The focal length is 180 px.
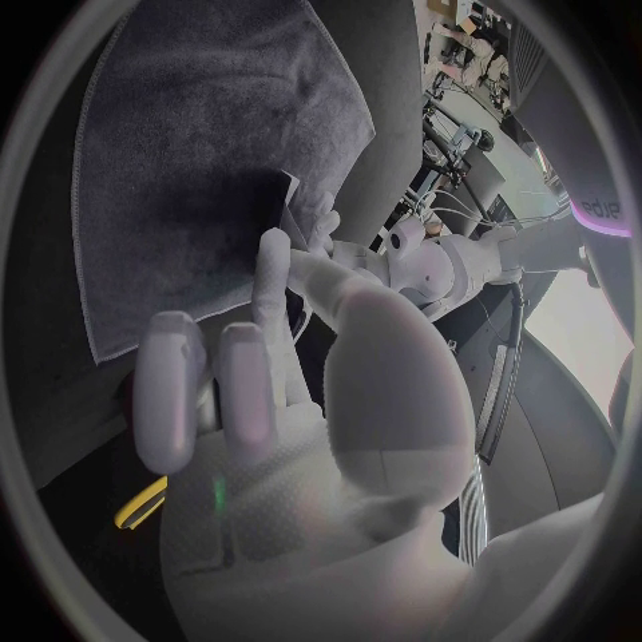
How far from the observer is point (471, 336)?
232.3cm

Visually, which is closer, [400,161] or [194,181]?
[194,181]

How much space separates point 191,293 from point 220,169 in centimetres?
11.5

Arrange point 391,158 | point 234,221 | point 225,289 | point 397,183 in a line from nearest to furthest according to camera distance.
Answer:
point 234,221 → point 225,289 → point 391,158 → point 397,183

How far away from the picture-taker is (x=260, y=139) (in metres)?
0.13

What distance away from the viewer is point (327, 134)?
0.17m

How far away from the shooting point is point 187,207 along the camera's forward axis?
118 millimetres

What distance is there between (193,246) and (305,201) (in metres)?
0.16

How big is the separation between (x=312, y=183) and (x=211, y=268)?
15.8 cm

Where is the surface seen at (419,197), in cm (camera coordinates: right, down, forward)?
(75.7, -73.2, 108.1)

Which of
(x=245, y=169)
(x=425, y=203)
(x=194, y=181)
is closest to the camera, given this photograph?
(x=194, y=181)

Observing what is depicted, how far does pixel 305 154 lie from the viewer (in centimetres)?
17.7

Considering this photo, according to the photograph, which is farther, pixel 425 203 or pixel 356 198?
pixel 425 203

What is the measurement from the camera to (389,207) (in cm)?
54.2

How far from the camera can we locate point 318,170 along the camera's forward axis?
21.1 centimetres

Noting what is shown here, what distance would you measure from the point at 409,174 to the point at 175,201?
0.65 m

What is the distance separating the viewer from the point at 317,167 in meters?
0.21

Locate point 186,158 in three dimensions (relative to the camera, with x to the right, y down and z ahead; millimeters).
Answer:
(-97, -97, 92)

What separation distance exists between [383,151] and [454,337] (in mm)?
3091

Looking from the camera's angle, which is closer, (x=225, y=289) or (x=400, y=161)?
(x=225, y=289)

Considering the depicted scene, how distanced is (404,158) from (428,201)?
101.1cm

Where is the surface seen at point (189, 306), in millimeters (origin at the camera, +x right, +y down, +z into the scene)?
(-153, -13, 183)

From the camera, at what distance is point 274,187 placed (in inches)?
7.07
